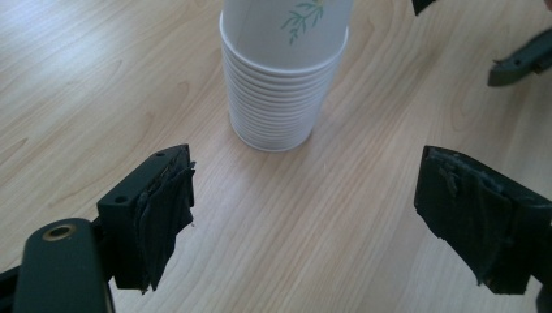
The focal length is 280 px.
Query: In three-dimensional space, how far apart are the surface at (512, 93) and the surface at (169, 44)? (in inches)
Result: Around 13.5 in.
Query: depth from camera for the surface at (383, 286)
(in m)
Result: 0.193 m or so.
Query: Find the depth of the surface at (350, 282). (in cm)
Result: Estimated at 19.3 cm.
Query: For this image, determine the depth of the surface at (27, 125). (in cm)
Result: 22.3 cm from the camera.
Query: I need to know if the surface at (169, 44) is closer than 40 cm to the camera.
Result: Yes
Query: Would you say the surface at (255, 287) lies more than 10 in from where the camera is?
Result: No
